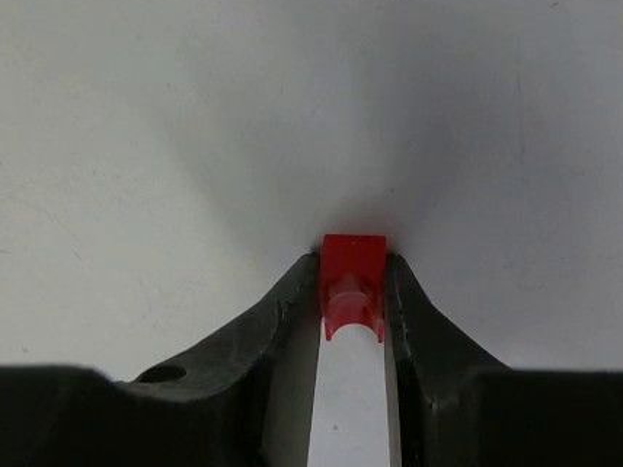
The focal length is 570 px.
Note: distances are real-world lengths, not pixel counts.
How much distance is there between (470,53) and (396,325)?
0.176ft

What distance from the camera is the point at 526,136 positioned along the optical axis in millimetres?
117

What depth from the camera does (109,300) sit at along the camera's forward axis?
17.8 centimetres

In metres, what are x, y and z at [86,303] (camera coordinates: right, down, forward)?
(-0.067, 0.021, 0.180)

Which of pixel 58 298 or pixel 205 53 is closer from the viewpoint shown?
pixel 205 53

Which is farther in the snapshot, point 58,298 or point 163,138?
point 58,298

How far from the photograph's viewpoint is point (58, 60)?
122 millimetres

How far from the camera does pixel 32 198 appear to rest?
0.152 m

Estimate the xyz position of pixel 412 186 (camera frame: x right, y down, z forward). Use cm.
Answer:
(2.4, -1.1, 13.1)

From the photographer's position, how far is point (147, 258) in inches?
6.38

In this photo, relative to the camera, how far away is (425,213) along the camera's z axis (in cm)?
13.6

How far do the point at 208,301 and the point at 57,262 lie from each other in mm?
43

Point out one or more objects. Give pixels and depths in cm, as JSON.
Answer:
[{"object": "counter", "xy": [99, 69], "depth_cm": 12.2}, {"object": "red lego", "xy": [350, 266], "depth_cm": 13.8}]

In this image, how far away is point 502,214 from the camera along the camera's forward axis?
133mm

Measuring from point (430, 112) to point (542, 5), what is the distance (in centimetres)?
3.0

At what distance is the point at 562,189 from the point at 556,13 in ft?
0.140

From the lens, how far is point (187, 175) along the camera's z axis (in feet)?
0.455

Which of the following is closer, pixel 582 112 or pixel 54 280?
pixel 582 112
